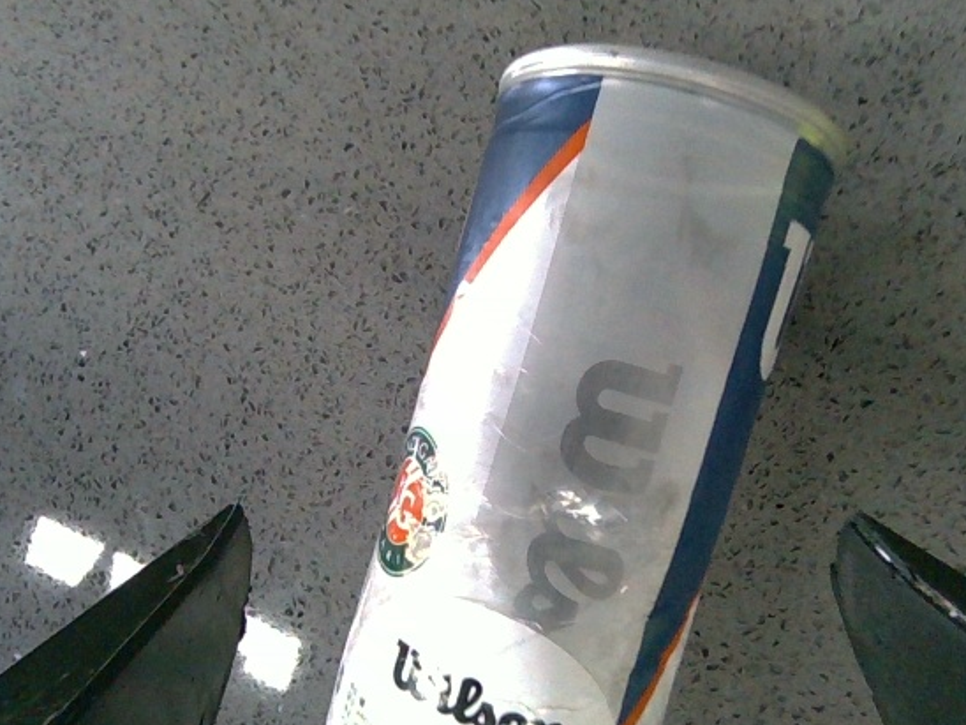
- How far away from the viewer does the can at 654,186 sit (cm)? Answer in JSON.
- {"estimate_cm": 11.7}
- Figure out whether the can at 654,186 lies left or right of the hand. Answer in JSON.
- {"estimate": "right"}
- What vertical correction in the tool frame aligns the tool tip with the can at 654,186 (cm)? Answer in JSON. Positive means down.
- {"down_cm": -3.8}
